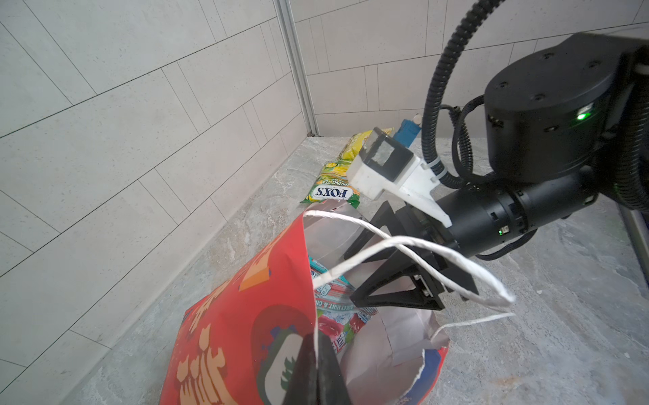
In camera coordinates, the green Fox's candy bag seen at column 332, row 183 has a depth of 56.5cm.
